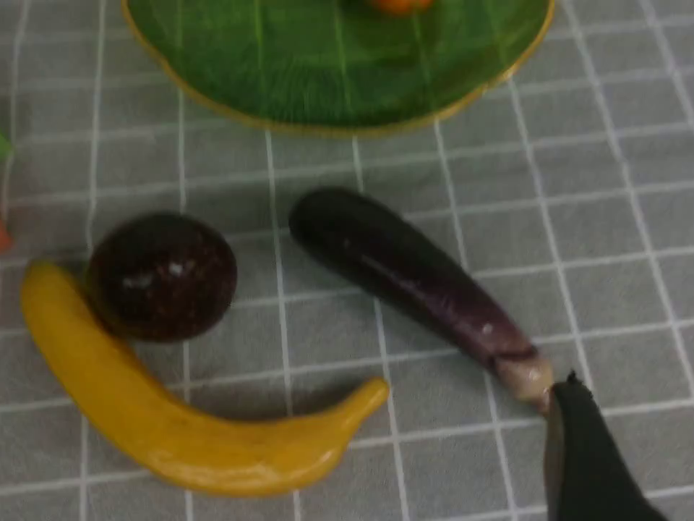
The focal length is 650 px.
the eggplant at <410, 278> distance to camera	0.30 m.
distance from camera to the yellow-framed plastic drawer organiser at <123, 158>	Not in frame.
